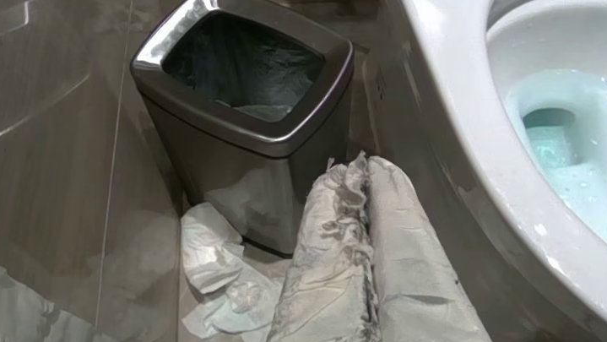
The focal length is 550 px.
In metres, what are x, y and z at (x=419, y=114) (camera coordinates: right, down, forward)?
(0.102, -0.050, 0.495)

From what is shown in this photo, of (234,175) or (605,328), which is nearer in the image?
(605,328)

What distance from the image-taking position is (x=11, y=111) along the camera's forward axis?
407 millimetres

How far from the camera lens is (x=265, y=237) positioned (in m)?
0.80

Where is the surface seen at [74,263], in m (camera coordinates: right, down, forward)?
(-0.198, 0.080, 0.466)

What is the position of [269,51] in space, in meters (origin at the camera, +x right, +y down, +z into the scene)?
(-0.045, -0.153, 0.718)

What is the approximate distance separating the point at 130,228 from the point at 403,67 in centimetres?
35.1

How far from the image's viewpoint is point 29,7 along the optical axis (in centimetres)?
46.5

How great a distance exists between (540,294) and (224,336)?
0.49m

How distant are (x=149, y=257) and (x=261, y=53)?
0.978ft

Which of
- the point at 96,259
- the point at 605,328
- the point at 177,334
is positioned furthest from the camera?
the point at 177,334

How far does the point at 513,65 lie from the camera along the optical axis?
0.59 m

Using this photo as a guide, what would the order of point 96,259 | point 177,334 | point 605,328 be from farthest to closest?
point 177,334
point 96,259
point 605,328

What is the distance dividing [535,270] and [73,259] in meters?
0.37

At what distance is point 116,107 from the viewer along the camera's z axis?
2.124 feet

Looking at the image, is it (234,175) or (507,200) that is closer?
(507,200)

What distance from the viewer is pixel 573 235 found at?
377 millimetres

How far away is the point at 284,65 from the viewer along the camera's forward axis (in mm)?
722

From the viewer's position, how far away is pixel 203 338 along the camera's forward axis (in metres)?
0.75

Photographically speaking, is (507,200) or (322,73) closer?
(507,200)

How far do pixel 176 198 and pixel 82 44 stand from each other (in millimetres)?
342

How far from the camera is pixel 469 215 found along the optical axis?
0.44 meters

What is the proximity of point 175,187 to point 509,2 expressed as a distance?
0.55m
